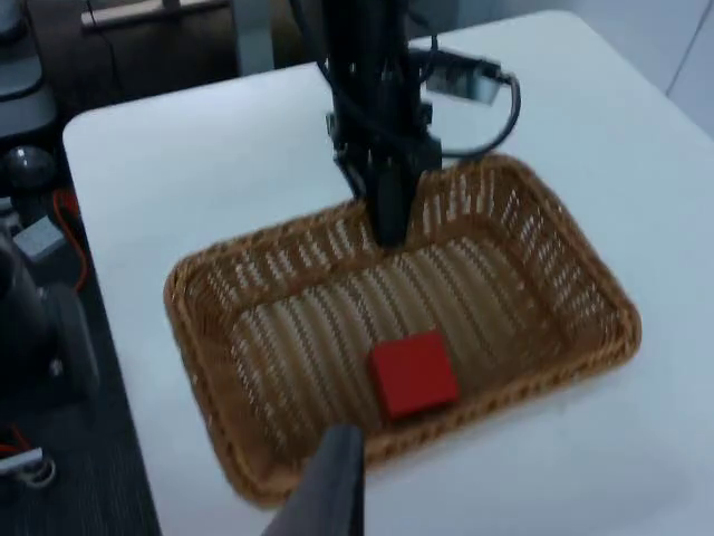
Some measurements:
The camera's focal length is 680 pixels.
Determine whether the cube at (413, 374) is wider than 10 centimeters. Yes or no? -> no
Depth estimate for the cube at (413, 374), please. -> 52.8 centimeters
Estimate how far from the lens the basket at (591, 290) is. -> 56.2 centimeters
